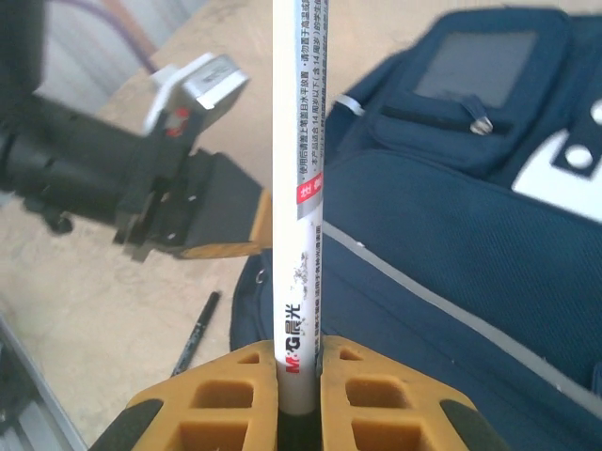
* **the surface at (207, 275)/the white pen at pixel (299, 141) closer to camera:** The white pen at pixel (299, 141)
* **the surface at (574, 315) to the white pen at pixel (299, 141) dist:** 21 cm
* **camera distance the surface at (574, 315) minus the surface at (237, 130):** -30 cm
